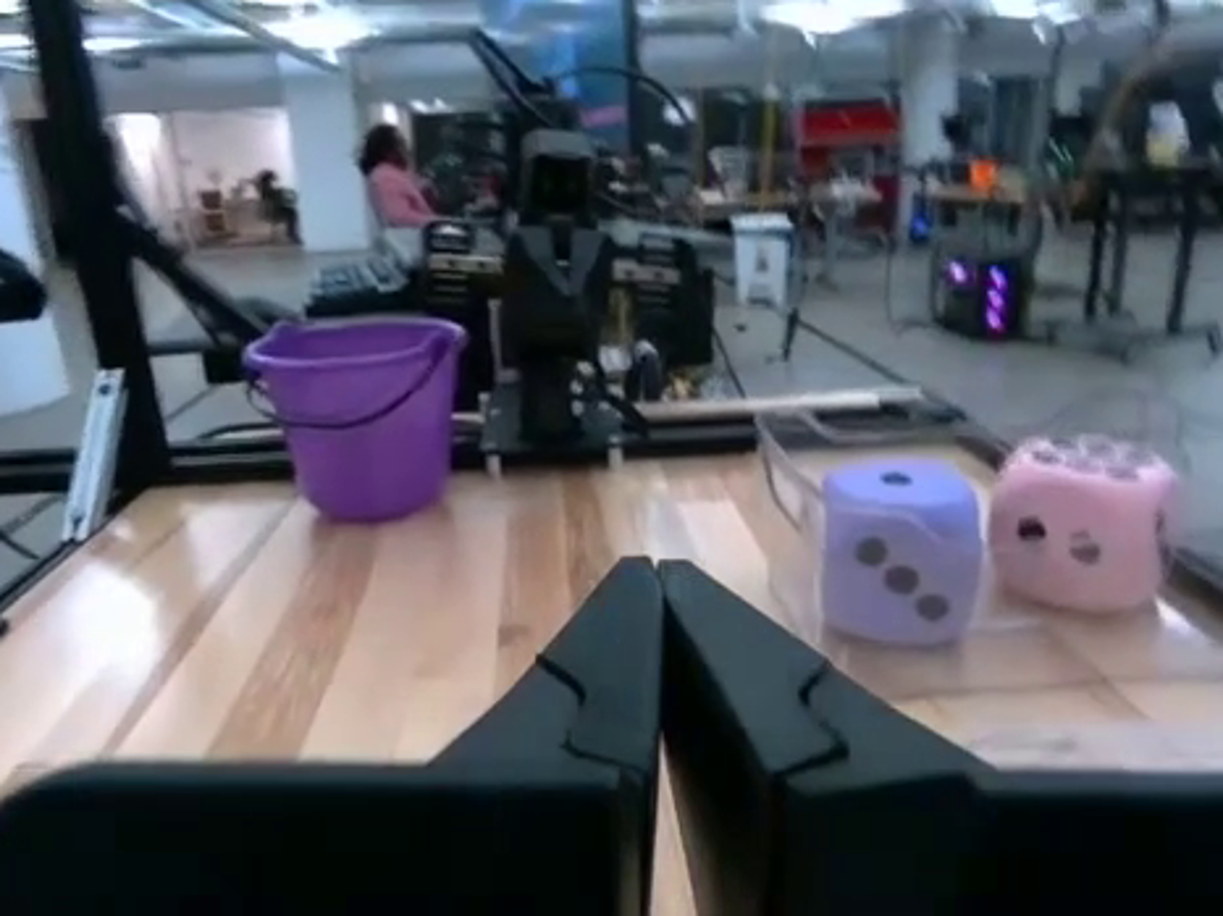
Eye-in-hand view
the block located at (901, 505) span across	79 millimetres
